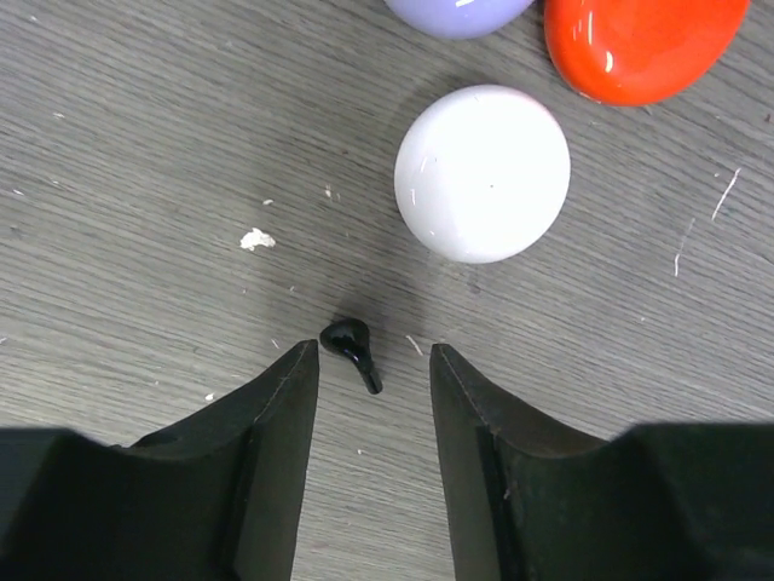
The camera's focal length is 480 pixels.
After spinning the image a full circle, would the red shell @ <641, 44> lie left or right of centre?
Right
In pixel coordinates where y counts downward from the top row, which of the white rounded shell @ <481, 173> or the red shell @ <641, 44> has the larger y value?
The white rounded shell
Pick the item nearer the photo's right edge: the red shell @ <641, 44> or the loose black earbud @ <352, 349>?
The red shell
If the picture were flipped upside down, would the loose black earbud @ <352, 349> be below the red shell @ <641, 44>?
No
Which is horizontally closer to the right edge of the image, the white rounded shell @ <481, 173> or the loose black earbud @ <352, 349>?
The white rounded shell
